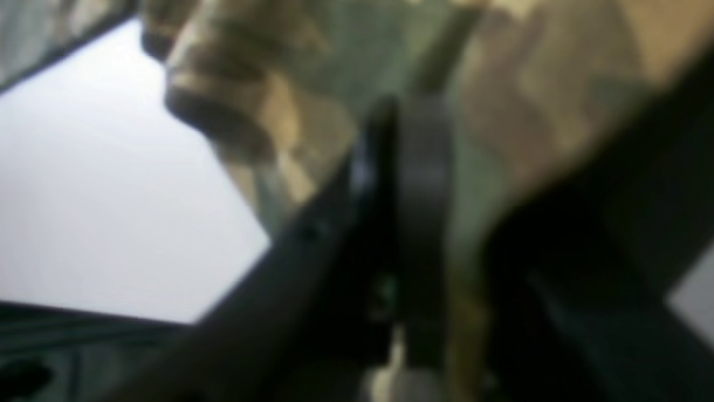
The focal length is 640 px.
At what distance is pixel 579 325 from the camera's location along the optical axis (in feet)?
0.223

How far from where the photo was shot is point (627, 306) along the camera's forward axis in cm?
7.0

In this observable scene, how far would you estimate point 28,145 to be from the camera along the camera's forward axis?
37.9cm

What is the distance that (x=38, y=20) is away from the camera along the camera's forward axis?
36.2cm

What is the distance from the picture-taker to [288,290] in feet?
0.247
